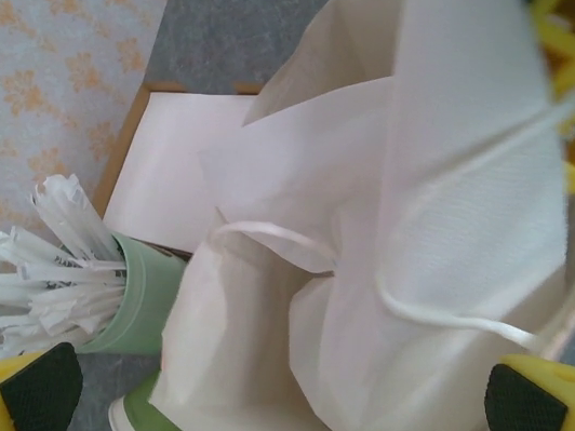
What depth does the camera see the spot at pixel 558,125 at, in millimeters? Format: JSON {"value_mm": 97}
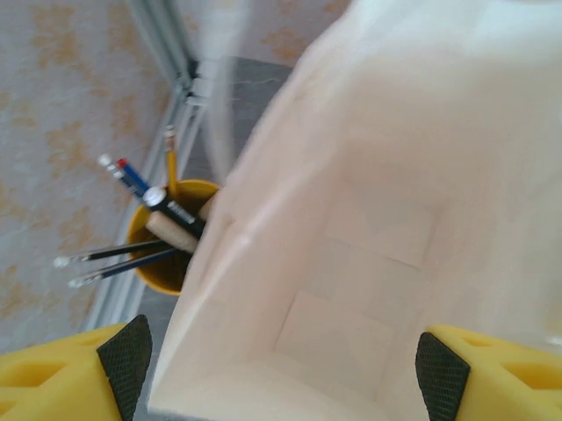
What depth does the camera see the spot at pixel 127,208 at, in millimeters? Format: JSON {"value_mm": 448}
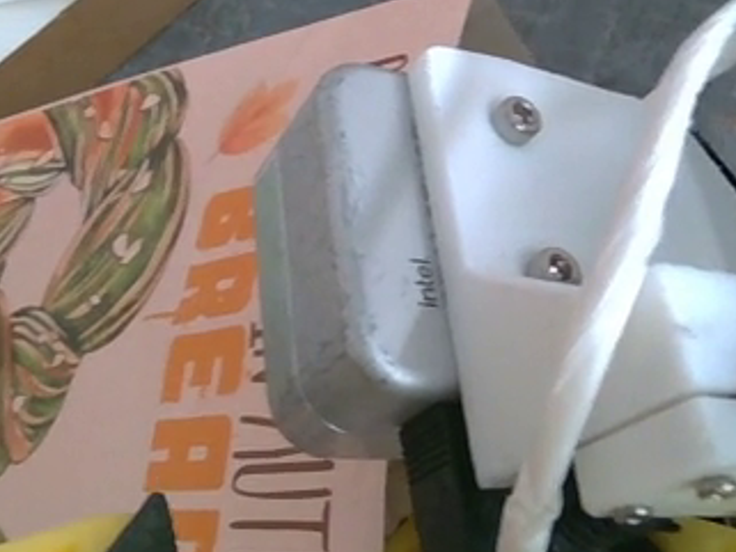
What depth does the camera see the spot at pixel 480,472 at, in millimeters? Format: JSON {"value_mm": 82}
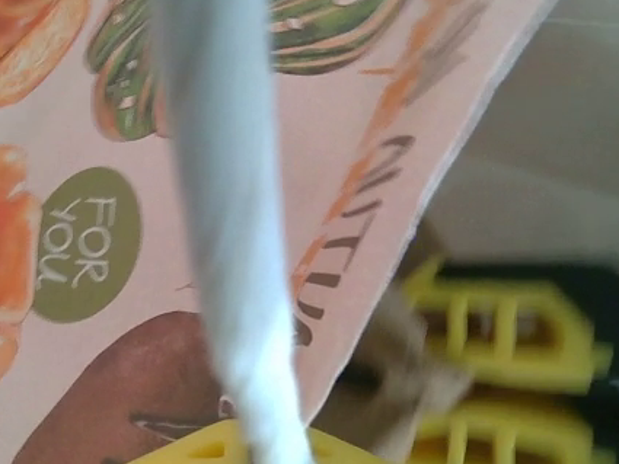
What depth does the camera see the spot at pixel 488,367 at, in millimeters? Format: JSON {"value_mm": 125}
